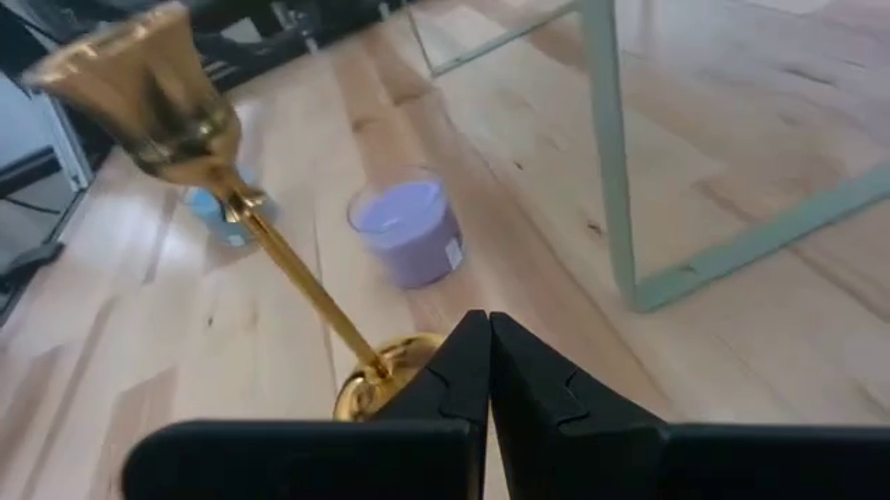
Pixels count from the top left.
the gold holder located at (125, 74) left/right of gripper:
Left
